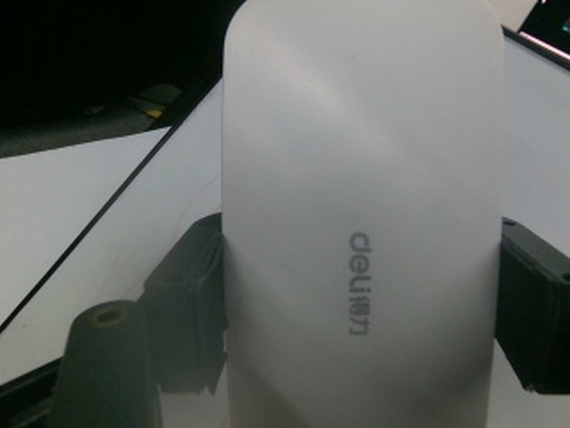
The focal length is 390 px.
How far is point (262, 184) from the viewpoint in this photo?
83 mm

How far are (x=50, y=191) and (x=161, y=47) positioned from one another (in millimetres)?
1348

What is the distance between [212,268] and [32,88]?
5.073 ft

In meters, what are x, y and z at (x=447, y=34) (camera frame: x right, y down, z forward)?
(0.034, -0.037, 0.077)

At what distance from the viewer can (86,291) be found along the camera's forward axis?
195mm

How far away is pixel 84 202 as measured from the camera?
35.6 centimetres

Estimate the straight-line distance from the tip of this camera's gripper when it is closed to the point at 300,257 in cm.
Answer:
3.3

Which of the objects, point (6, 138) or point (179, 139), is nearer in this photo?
point (179, 139)

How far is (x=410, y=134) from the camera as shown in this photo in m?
0.078

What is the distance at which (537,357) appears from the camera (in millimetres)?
68

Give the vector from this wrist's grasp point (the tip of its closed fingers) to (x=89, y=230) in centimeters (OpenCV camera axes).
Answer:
(-11.5, 0.2, 9.0)

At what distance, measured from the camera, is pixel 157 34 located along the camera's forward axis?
1.489m

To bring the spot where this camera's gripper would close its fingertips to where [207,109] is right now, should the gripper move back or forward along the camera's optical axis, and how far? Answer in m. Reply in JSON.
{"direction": "forward", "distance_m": 0.081}

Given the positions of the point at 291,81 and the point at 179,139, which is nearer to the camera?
the point at 291,81

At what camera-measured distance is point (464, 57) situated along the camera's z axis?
77 mm

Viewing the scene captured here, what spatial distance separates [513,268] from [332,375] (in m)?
0.044

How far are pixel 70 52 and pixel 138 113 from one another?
331 millimetres

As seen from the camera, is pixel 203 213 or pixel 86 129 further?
pixel 86 129

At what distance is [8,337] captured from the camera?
20.5cm

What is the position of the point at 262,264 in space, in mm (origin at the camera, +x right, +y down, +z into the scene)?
(-5, 11, 84)

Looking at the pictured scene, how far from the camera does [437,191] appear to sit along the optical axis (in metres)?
0.078

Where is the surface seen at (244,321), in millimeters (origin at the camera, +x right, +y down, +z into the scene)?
(-9, 24, 87)

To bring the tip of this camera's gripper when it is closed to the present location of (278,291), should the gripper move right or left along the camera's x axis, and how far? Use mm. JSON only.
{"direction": "left", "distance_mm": 19}

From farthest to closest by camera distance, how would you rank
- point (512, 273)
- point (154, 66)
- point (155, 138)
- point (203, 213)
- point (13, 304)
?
point (154, 66) > point (155, 138) > point (13, 304) > point (203, 213) > point (512, 273)

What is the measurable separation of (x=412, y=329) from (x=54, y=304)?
0.185m

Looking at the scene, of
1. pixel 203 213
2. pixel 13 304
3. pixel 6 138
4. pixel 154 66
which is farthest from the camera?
pixel 154 66

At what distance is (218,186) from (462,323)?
0.127m
